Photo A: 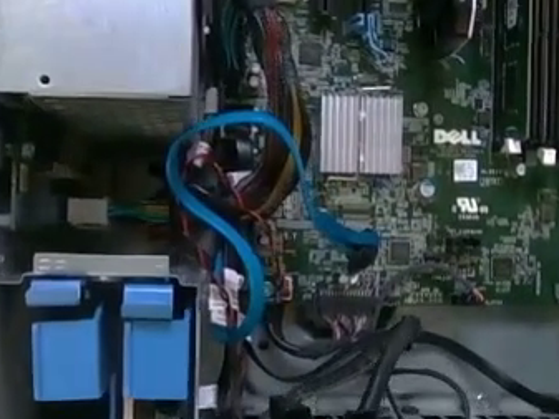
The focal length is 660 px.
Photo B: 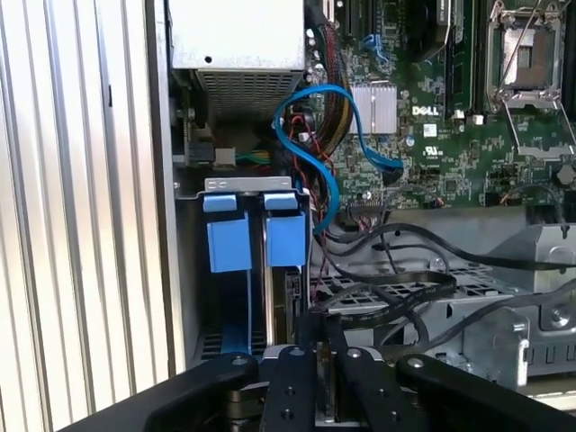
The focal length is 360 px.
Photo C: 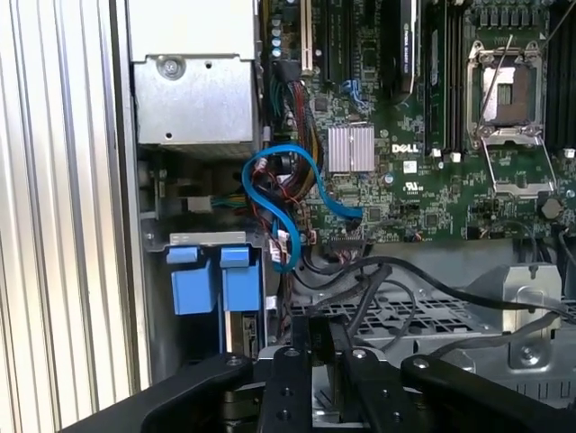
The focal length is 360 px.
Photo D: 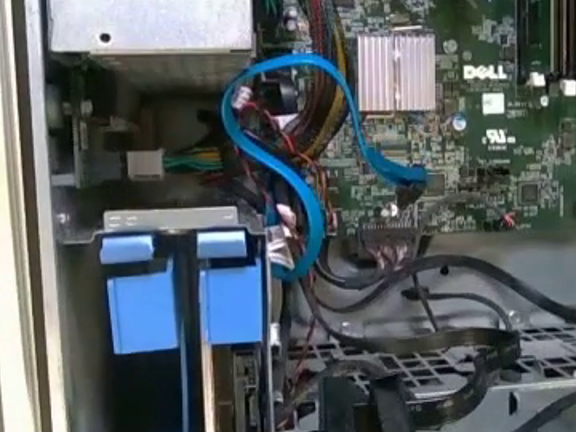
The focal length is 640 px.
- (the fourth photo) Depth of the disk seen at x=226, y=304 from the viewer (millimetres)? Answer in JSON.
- {"answer_mm": 217}
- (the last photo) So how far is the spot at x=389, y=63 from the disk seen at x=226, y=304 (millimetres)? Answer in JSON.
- {"answer_mm": 188}
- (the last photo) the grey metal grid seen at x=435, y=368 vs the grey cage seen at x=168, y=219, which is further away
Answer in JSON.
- {"answer": "grey metal grid"}
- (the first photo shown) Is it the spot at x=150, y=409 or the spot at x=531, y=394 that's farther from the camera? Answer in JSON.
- {"answer": "spot at x=531, y=394"}
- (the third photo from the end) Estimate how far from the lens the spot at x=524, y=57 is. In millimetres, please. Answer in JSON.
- {"answer_mm": 341}
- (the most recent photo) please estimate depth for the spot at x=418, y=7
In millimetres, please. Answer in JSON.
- {"answer_mm": 352}
